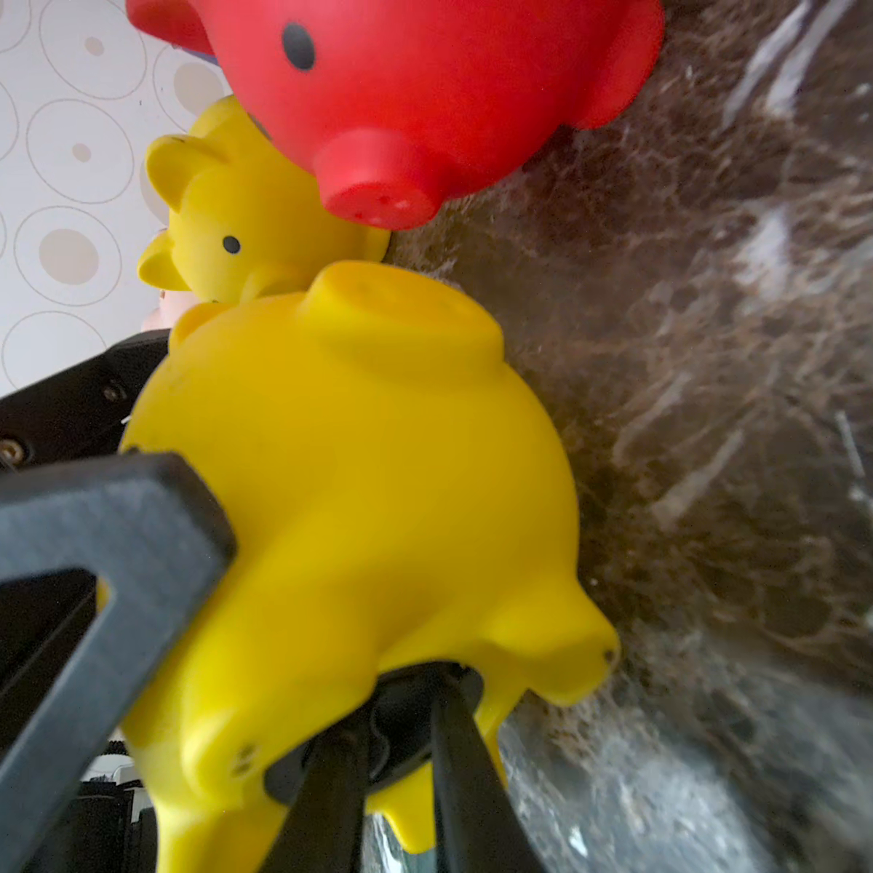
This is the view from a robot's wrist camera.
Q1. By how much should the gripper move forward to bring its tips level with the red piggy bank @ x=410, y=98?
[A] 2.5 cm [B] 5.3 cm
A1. [B]

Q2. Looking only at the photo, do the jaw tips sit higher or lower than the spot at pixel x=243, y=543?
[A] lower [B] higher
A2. [A]

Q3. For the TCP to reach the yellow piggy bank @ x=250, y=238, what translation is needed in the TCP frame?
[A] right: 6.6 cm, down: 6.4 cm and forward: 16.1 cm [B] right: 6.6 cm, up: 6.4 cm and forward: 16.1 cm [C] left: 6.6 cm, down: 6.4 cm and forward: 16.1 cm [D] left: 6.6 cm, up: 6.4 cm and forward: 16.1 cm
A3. [D]

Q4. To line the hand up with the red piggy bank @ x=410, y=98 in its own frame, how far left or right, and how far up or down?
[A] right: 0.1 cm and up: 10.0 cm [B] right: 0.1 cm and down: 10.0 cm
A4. [A]

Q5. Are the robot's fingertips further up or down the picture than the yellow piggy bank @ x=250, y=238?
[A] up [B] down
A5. [B]

